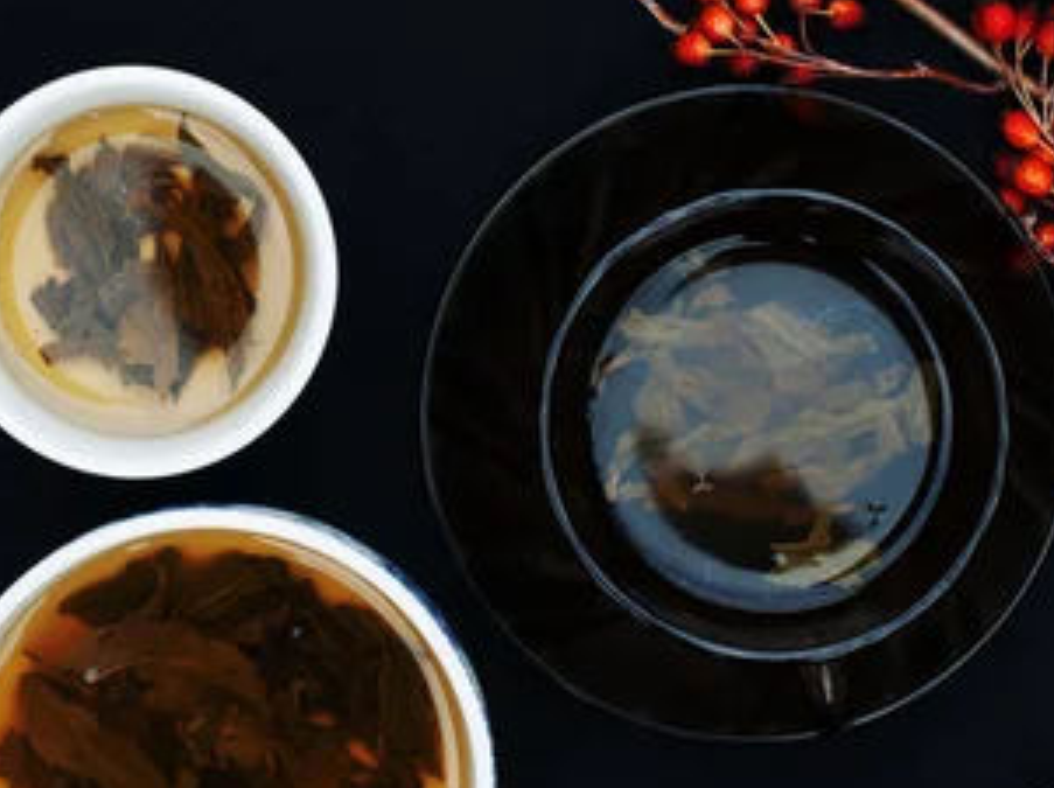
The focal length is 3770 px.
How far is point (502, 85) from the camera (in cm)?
79.9
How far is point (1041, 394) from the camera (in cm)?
76.8
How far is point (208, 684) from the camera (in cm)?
75.8
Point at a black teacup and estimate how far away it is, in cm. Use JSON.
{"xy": [772, 425], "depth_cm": 76.9}
